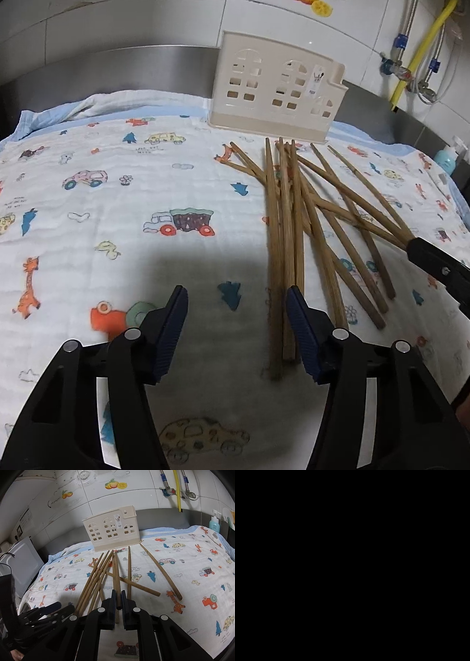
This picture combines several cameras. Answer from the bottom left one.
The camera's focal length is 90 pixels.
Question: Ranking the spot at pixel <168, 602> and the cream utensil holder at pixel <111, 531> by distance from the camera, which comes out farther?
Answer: the cream utensil holder at pixel <111, 531>

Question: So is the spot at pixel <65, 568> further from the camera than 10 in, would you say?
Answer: yes

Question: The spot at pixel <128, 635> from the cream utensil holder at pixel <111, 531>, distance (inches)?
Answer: approximately 12.0 in

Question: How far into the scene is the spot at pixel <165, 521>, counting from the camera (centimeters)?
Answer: approximately 36.1 cm

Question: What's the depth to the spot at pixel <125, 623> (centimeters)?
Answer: approximately 6.6 cm

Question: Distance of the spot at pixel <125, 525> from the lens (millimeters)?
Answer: approximately 281 mm

